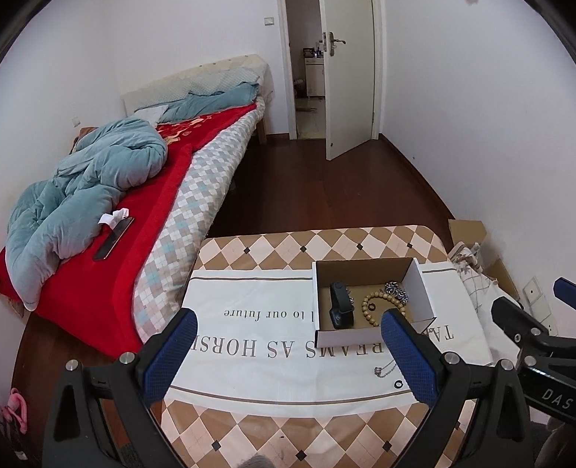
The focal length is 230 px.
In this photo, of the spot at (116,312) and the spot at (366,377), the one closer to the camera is the spot at (366,377).
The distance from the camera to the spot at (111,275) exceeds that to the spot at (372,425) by 164 mm.
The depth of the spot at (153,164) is 645 mm.
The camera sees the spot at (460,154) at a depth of 923 mm.
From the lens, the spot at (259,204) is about 1387 mm away.
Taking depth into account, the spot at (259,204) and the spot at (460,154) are 1239 mm apart.
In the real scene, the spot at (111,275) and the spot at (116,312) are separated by 84 mm, point to point.
